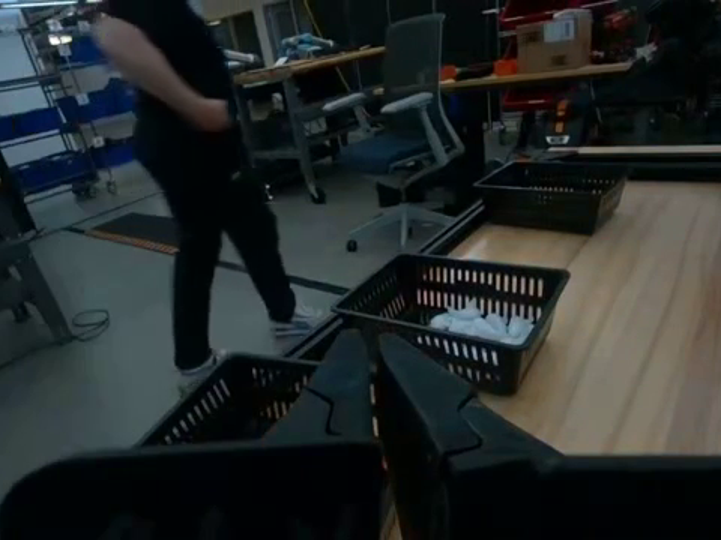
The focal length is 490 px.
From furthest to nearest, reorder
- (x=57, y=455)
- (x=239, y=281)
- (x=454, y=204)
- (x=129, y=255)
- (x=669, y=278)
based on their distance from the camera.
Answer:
(x=129, y=255) > (x=454, y=204) > (x=239, y=281) > (x=57, y=455) > (x=669, y=278)

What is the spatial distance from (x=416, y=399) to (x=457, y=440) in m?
0.013

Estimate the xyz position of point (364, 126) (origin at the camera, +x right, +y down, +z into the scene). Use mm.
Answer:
(19, -825, 2813)

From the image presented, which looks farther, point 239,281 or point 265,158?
point 265,158

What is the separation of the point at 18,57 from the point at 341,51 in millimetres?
3036

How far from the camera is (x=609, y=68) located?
2.376m

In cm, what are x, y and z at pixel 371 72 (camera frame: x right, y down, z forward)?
(8.2, -148.2, 366.4)

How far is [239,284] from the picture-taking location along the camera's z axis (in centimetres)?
258.8

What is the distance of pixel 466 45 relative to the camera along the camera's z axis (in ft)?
12.277

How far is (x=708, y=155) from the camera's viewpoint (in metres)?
0.655

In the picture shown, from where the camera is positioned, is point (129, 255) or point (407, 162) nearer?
point (407, 162)

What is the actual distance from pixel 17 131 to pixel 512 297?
5.358 meters

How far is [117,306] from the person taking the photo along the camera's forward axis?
2561 mm

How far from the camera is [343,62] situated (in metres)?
3.456

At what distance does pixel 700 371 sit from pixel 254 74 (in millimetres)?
3585

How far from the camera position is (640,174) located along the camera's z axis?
67.1cm

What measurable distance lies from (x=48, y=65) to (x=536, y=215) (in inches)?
212.45

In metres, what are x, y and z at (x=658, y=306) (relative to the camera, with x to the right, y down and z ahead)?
(0.243, 0.030, 0.398)

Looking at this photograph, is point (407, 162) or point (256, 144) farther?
point (256, 144)

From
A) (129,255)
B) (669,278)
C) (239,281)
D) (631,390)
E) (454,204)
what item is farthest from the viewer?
(129,255)

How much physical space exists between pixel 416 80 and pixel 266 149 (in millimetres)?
1731

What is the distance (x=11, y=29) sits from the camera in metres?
4.302

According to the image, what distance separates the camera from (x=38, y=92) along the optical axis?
14.731ft
